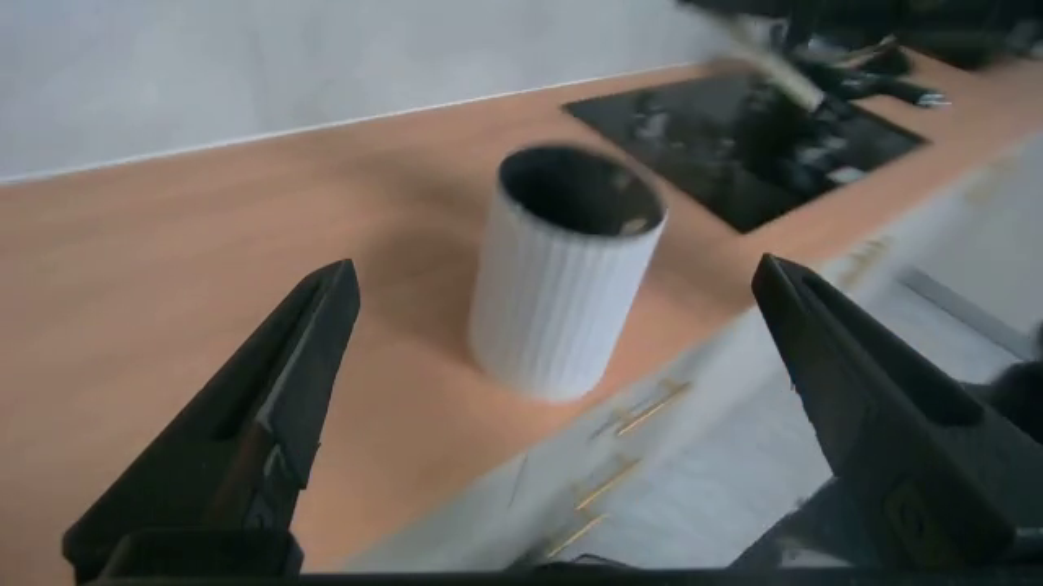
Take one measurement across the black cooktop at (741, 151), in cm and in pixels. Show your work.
Physical size ≈ 46.5 cm
Edges: (577, 101), (845, 183)
Apparent size = √((845 − 577)² + (183 − 101)²) = 280 px
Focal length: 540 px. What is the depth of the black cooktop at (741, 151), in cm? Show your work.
Distance from the camera = focal length × physical size ÷ apparent size = 540 × 46.5 ÷ 280 = 89.7 cm
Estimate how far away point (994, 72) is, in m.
1.41
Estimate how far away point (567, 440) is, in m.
0.50
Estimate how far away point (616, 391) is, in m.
0.50
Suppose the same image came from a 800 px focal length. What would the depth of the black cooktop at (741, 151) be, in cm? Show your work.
Distance from the camera = focal length × physical size ÷ apparent size = 800 × 46.5 ÷ 280 = 132.9 cm
